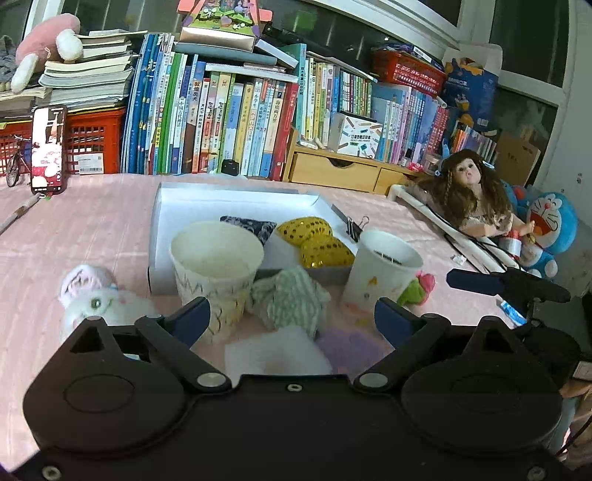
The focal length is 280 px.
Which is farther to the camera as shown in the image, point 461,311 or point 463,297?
point 463,297

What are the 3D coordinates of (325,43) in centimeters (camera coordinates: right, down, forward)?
(9.9, -61.0, 73.3)

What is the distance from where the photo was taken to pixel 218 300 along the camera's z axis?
0.194m

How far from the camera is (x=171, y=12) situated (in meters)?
0.540

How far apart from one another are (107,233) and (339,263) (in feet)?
1.025

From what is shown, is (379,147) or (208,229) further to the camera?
(379,147)

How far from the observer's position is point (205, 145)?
0.563 metres

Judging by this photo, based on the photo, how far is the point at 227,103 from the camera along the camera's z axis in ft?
1.736

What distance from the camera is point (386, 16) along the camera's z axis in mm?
626

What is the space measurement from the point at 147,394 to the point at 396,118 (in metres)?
0.756

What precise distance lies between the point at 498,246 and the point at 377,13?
755mm

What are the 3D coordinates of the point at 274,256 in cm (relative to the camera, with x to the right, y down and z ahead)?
(-2.6, 3.0, 35.8)

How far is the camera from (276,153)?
0.614 meters

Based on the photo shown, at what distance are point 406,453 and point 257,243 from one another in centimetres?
19.9

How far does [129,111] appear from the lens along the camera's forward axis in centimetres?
43.1

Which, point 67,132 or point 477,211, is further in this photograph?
point 477,211

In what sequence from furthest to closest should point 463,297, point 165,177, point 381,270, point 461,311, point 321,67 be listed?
point 321,67, point 165,177, point 463,297, point 461,311, point 381,270

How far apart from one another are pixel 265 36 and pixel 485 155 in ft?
2.531

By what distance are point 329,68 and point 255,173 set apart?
317 mm

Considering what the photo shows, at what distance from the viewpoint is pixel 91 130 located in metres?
0.396

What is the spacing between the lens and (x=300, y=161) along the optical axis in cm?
61.0

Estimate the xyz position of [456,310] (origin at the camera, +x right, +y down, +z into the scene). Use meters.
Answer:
(0.241, 0.115, 0.350)

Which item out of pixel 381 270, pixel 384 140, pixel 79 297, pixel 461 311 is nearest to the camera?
pixel 79 297
